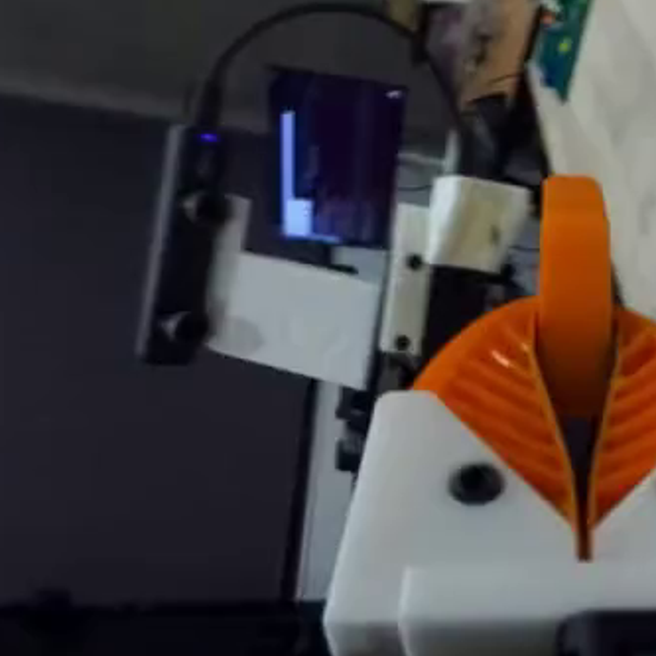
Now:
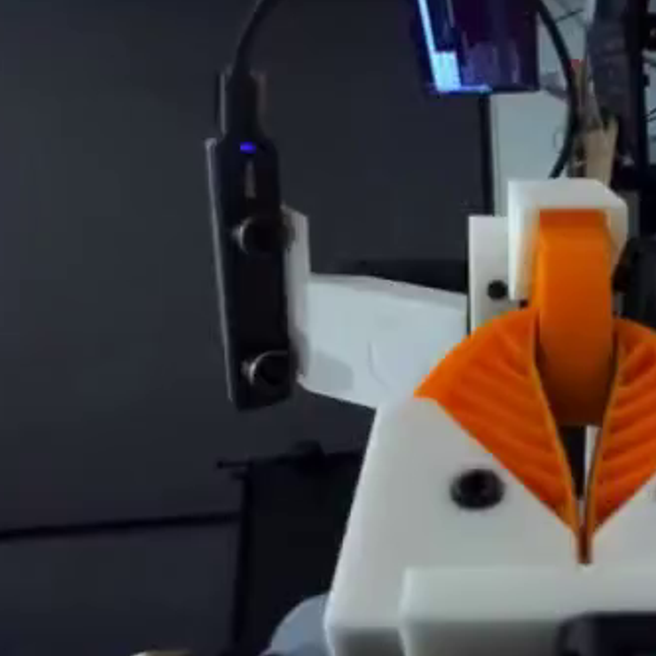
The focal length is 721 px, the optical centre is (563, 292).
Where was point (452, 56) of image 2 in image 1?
[308, 204]
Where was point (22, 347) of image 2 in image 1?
out of view
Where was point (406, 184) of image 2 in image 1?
hidden
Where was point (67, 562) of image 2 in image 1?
out of view
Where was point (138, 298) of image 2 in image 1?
out of view
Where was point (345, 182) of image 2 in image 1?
hidden
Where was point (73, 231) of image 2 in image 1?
out of view
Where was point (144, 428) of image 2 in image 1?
out of view
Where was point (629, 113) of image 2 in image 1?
hidden
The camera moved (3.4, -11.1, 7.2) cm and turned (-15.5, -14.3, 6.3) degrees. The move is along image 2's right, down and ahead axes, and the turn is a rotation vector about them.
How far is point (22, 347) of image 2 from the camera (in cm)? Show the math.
Match in image 1: out of view, so can't triangulate
Estimated depth ≈ 245.9 cm
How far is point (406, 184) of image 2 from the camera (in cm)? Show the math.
Match in image 1: hidden, so can't triangulate
Estimated depth ≈ 283.1 cm
